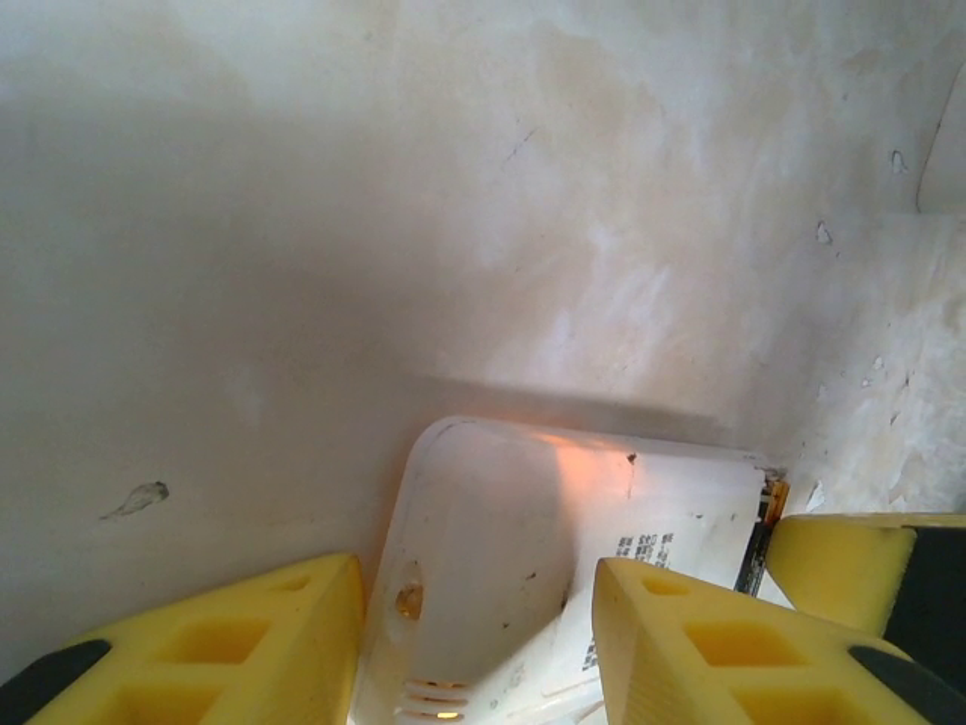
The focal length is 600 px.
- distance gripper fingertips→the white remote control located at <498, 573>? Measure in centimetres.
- 1.0 centimetres
